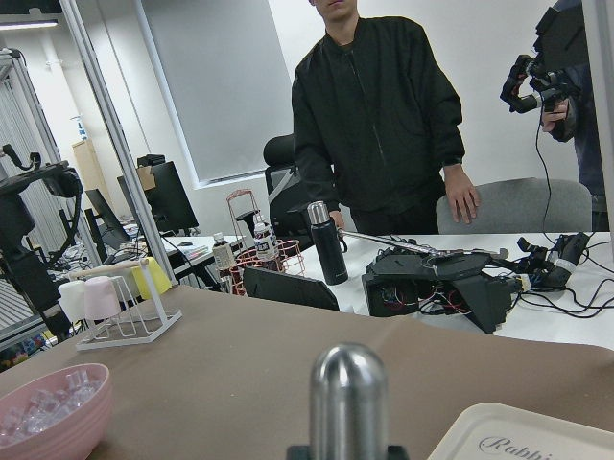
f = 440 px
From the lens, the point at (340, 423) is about 10.8 cm away.
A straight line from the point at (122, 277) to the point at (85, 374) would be 33.8 cm long.
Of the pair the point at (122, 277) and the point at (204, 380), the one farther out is the point at (122, 277).
